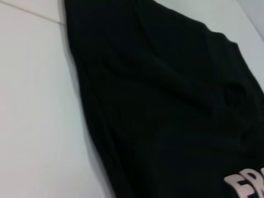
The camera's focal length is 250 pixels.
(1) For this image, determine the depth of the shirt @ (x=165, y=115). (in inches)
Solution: 12.6
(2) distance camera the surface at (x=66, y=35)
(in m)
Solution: 0.299
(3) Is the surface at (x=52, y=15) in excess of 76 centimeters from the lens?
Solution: No
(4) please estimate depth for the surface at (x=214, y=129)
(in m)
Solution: 0.375
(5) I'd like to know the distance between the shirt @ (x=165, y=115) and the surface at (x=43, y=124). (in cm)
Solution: 15.7
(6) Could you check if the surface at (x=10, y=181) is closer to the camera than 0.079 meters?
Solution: No
